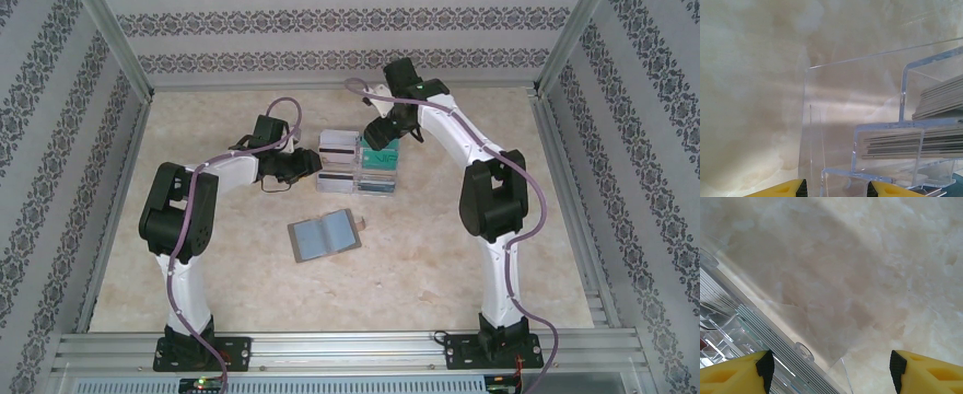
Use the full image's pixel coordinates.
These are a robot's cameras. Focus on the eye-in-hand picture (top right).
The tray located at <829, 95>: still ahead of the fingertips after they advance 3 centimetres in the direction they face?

Yes.

